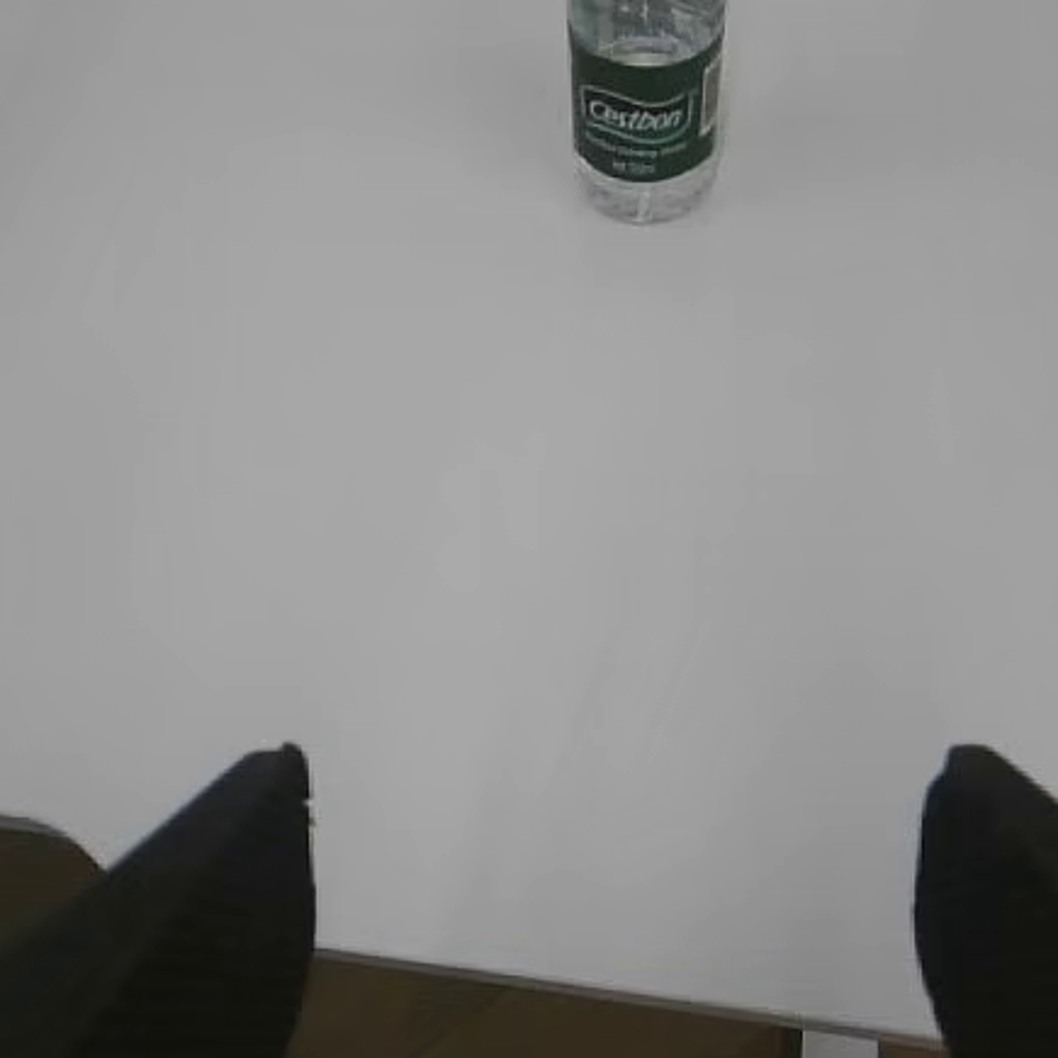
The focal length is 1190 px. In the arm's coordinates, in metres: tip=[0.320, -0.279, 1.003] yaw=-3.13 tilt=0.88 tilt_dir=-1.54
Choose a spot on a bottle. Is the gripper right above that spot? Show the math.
Bottle: pixel (643, 110)
Where the gripper would land: (612, 1003)
Error right in the image ≈ 0.014 m
Error up in the image ≈ 0.301 m
Image right, in the arm's axes = (cos(yaw), sin(yaw)) = (cos(-3.13), sin(-3.13)) = (-1.000, -0.012)
Image up, in the arm's axes = (-sin(yaw), cos(yaw)) = (0.012, -1.000)
Move = error right × image right + error up × image up = 0.014 × (-1.000, -0.012) + 0.301 × (0.012, -1.000) = (-0.010, -0.301) m
Goal = tip + move = (0.320, -0.279) + (-0.010, -0.301) = (0.310, -0.580) m
Length of the move = √((-0.010)² + (-0.301)²) = 0.301 m
Lined up (within 0.02 m)? 0.301 ≥ 0.02, so no
